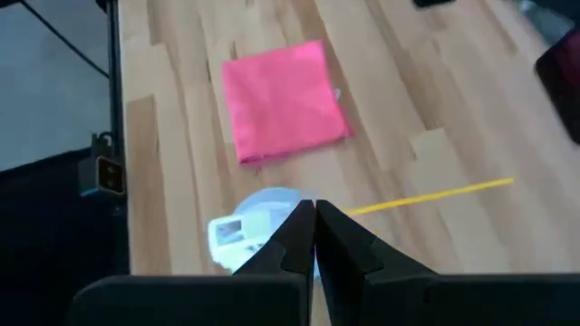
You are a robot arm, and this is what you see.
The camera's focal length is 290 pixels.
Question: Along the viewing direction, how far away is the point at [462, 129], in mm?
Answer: 344 mm.

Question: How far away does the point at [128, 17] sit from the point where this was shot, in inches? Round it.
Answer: 19 in.

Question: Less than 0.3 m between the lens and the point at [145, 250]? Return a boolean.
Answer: False

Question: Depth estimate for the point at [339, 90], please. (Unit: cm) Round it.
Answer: 39 cm.

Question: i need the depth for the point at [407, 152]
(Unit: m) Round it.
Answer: 0.35 m.

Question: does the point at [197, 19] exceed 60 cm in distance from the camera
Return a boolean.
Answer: False

